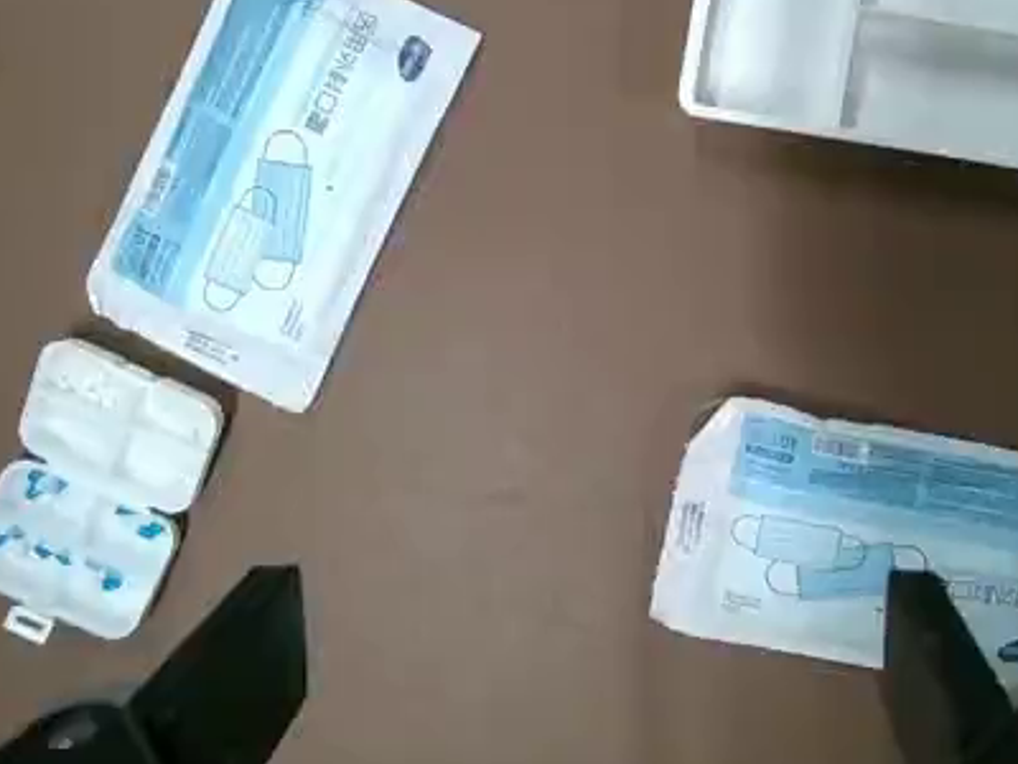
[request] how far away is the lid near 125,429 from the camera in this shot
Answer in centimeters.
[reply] roughly 57.3 centimeters
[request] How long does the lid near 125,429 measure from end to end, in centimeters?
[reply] roughly 11.4 centimeters
